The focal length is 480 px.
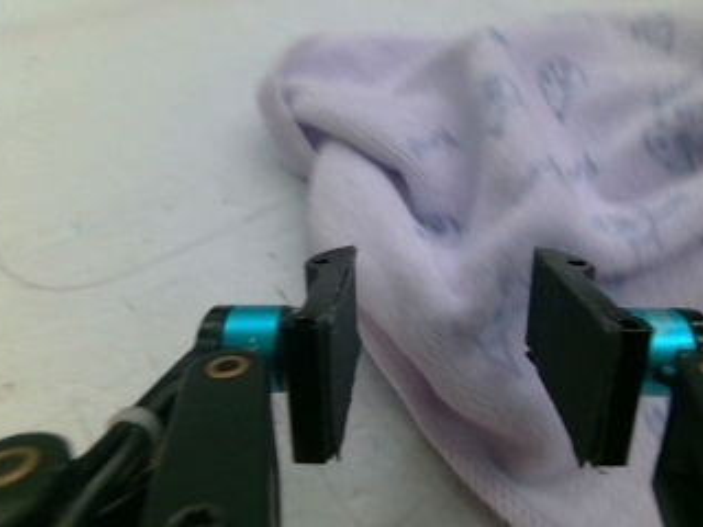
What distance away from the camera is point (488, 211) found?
12.7cm

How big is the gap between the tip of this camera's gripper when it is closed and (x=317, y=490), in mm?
55

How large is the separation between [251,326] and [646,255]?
0.339ft

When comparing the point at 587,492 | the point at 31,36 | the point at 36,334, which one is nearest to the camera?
the point at 587,492

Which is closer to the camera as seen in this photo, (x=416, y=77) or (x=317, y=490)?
(x=317, y=490)

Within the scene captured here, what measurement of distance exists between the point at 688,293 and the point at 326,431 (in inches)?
4.07

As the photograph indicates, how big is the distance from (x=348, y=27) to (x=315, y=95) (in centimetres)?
11.7

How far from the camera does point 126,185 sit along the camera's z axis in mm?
178

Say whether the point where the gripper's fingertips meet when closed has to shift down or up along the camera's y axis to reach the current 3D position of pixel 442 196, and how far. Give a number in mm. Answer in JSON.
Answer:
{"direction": "up", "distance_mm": 27}

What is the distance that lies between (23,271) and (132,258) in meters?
0.031

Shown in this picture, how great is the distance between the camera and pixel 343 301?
8.3 centimetres

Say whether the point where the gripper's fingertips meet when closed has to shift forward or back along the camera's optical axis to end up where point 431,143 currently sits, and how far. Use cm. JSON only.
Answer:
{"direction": "forward", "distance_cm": 3.6}

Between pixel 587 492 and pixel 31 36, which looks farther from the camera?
pixel 31 36

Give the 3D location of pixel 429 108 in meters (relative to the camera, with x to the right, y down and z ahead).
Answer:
(0.027, -0.053, 0.163)

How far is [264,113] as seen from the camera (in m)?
0.176

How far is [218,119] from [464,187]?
11.6cm

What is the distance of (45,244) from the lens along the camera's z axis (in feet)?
0.525

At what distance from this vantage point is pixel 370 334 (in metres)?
0.113

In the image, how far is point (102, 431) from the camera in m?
0.123

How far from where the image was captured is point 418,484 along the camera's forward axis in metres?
0.115

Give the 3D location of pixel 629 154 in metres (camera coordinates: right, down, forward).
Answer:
(0.094, -0.037, 0.153)

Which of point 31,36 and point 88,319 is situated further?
point 31,36

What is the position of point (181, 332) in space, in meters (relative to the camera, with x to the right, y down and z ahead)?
(-0.048, 0.020, 0.141)

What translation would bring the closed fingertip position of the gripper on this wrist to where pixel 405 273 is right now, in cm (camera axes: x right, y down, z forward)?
(-0.8, -0.5, -0.2)

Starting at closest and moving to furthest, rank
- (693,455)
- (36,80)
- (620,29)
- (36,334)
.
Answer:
(693,455), (36,334), (620,29), (36,80)

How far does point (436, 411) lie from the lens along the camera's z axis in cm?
10.5

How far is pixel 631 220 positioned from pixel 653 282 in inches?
0.78
